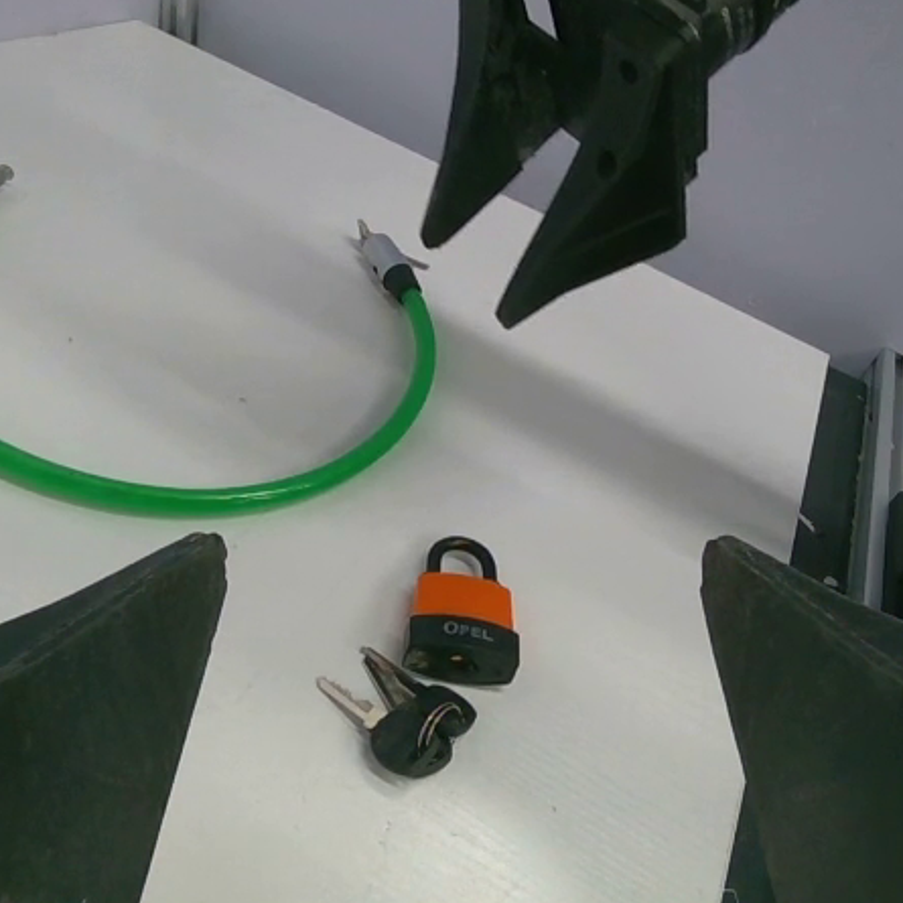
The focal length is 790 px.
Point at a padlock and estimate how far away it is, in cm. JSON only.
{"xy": [463, 640], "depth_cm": 31.0}
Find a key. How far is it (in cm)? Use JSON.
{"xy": [449, 717], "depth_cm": 29.5}
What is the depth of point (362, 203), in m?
0.597
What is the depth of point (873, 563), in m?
0.456
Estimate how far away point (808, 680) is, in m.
0.104
